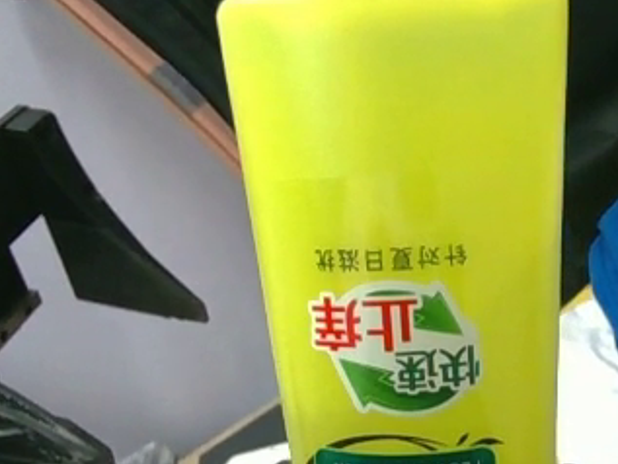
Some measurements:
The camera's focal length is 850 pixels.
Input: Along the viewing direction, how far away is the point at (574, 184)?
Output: 0.469 m
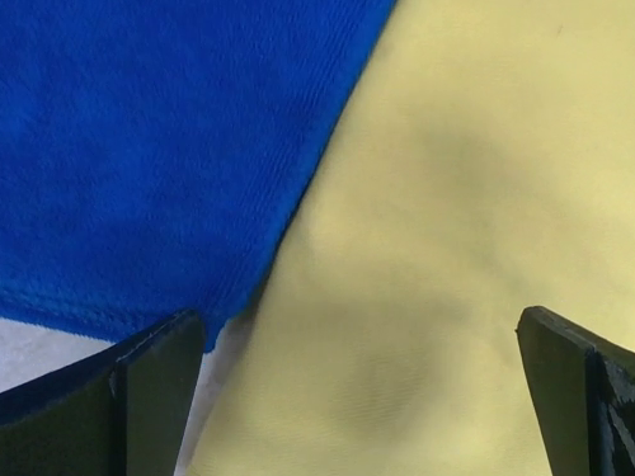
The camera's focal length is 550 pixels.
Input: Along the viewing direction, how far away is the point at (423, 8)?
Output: 0.138 m
